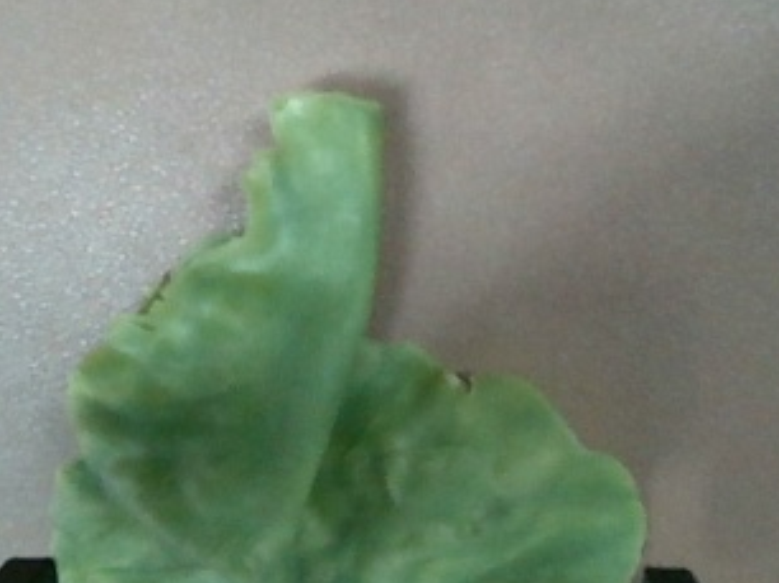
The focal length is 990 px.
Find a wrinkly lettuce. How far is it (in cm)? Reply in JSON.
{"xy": [344, 556], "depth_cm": 16.6}
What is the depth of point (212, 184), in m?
0.160
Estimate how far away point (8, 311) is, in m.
0.165
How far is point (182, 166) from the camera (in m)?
0.160
